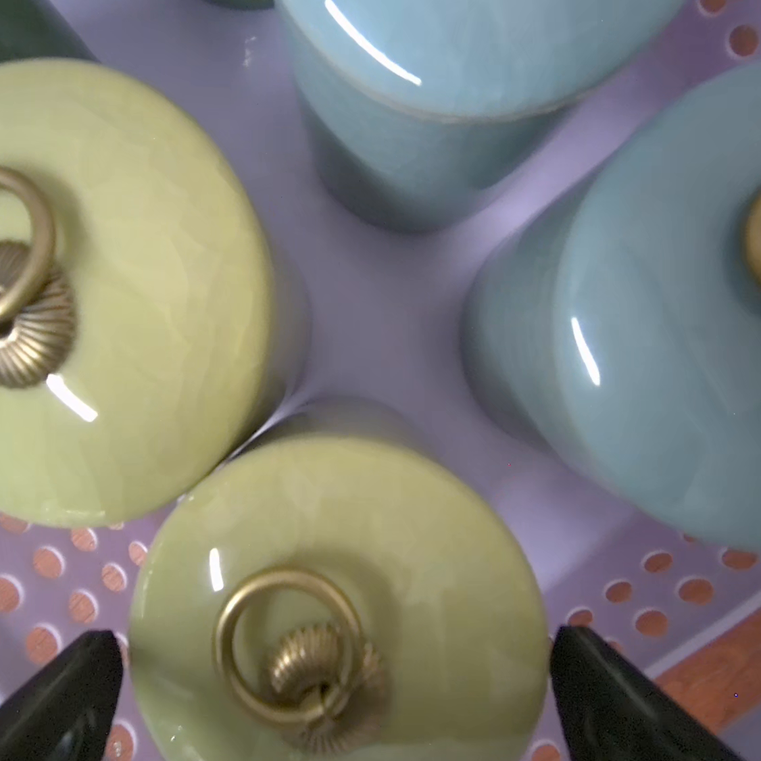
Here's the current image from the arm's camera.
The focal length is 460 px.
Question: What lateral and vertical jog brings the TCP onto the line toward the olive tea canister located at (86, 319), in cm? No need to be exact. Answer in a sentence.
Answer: 4 cm left and 7 cm up should do it.

